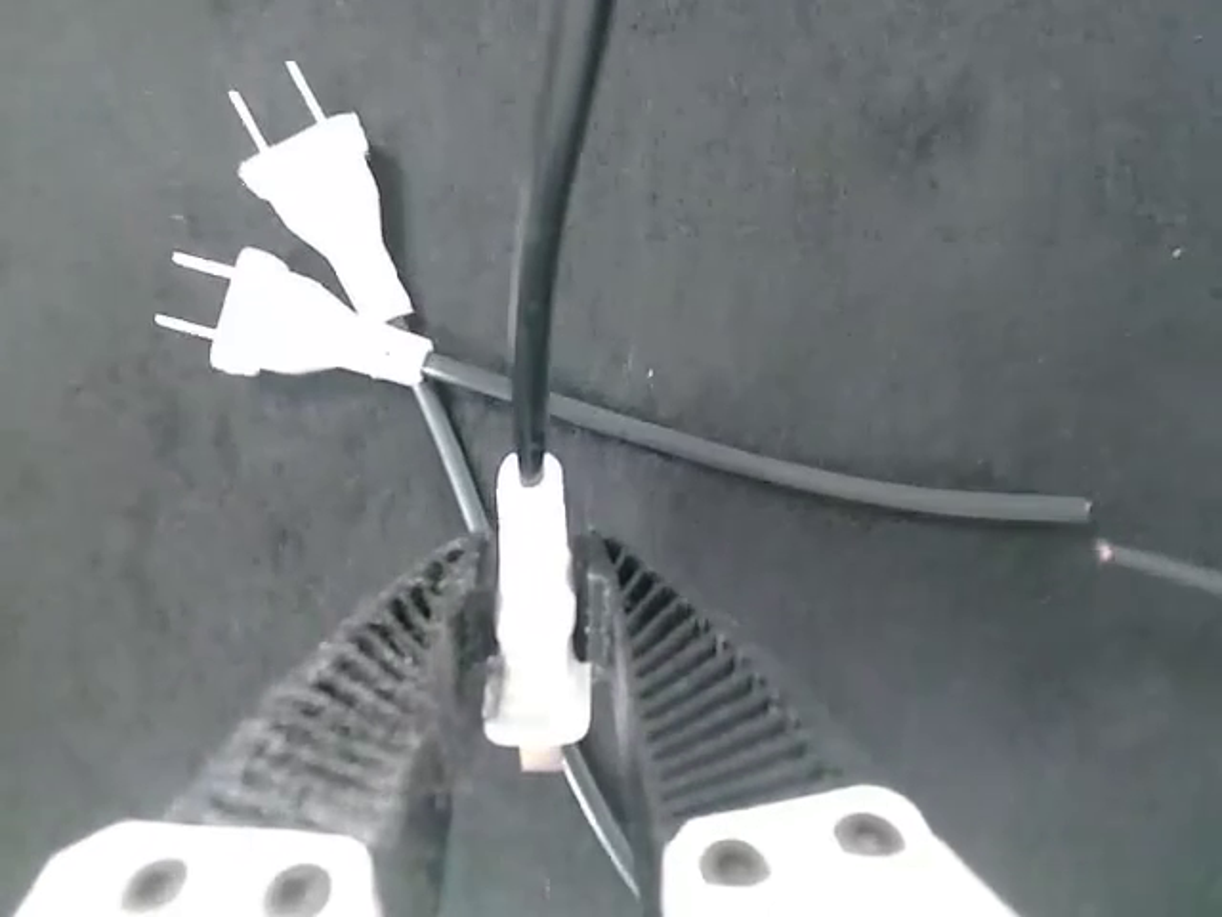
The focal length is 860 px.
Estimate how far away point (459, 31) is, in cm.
18.2
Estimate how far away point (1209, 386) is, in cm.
17.0
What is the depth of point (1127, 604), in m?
0.168
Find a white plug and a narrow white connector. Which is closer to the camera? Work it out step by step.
White plug: at (316, 180), depth: about 17.8 cm
Narrow white connector: at (537, 702), depth: about 12.2 cm
Compare the depths: 12.2 < 17.8
Closer to the camera: narrow white connector
